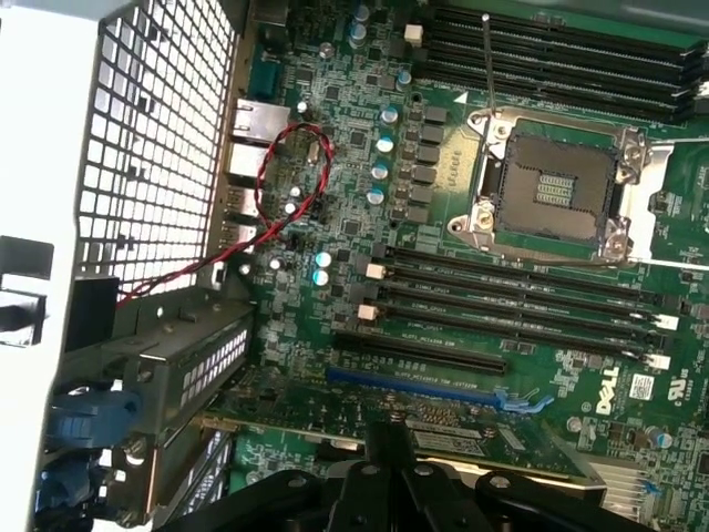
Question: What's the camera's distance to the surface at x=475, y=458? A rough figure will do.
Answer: 164 mm

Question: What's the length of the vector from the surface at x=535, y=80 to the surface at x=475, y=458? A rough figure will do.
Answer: 186 mm

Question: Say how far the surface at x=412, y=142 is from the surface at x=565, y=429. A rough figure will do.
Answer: 173 mm

